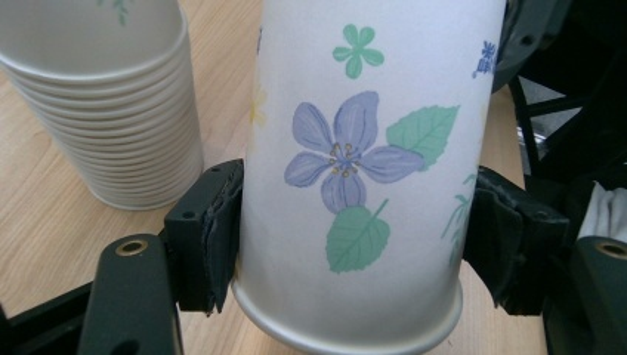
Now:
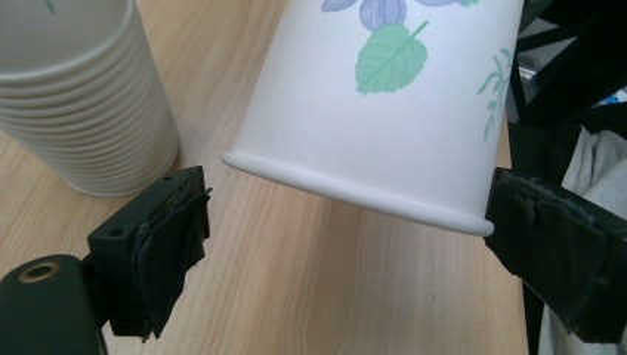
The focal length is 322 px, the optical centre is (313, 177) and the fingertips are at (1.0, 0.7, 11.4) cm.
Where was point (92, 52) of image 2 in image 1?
[144, 65]
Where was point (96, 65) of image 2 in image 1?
[147, 76]
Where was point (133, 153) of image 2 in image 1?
[161, 167]
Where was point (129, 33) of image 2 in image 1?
[178, 54]
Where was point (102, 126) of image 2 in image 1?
[138, 136]
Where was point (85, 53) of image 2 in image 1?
[138, 65]
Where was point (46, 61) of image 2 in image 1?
[104, 67]
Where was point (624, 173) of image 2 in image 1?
out of view
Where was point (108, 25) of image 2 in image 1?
[163, 44]
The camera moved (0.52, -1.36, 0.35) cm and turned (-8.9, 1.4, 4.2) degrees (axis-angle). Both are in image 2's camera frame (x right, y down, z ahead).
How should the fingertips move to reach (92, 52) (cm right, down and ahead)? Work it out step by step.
Same point in image 1: (144, 65)
Lens distortion: small
Corrected for the turn = (144, 65) rotated by (8.9, -1.4, -4.2) degrees = (112, 18)
Parallax in y = 18 − 52 = -34 px
Pixels from centre = 18 − 177 = -159 px
Depth = (focal length × move down − pixels from centre × move ahead) ÷ parallax = (322 × (-1.36) − (-159) × 0.35) ÷ (-34) = (-437.92 − (-55.65)) ÷ (-34) = -382.27 ÷ (-34) = 11.2 cm
Right of the camera = (x − centre x) × depth ÷ focal length = (92 − 313) × 11.2 ÷ 322 = -7.7 cm
Down from the camera = (y − centre y) × depth ÷ focal length = (52 − 177) × 11.2 ÷ 322 = -4.3 cm
From the fingertips = (right, down, depth) − fingertips = (-7.7, -4.3, 11.2) − (1.0, 0.7, 11.4) = (-8.7, -5.0, -0.2) cm
Would closing now pinch that exact spot? no
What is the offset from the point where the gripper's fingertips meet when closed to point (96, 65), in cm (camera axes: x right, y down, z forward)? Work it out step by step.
Same point in image 1: (147, 76)
Lens distortion: small
Corrected for the turn = (147, 76) rotated by (8.9, -1.4, -4.2) degrees = (117, 30)
Parallax in y = 30 − 65 = -35 px
Pixels from centre = 30 − 177 = -147 px
Depth = (focal length × move down − pixels from centre × move ahead) ÷ parallax = (322 × (-1.36) − (-147) × 0.35) ÷ (-35) = (-437.92 − (-51.45)) ÷ (-35) = -386.47 ÷ (-35) = 11.0 cm
Right of the camera = (x − centre x) × depth ÷ focal length = (96 − 313) × 11.0 ÷ 322 = -7.4 cm
Down from the camera = (y − centre y) × depth ÷ focal length = (65 − 177) × 11.0 ÷ 322 = -3.8 cm
From the fingertips = (right, down, depth) − fingertips = (-7.4, -3.8, 11.0) − (1.0, 0.7, 11.4) = (-8.4, -4.5, -0.4) cm
Would closing now pinch that exact spot? no
